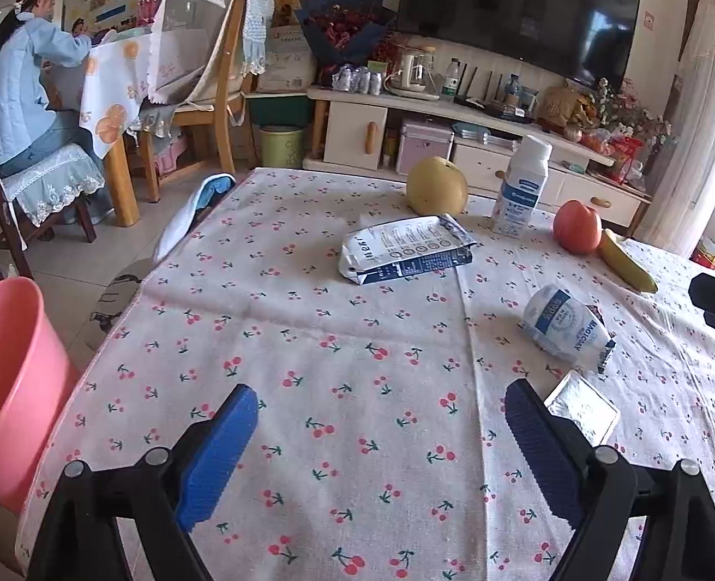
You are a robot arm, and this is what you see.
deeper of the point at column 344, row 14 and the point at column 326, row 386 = The point at column 344, row 14
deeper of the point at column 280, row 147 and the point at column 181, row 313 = The point at column 280, row 147
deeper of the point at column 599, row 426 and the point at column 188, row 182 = The point at column 188, row 182
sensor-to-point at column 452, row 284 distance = 0.320 meters
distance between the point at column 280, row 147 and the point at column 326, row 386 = 1.454 meters
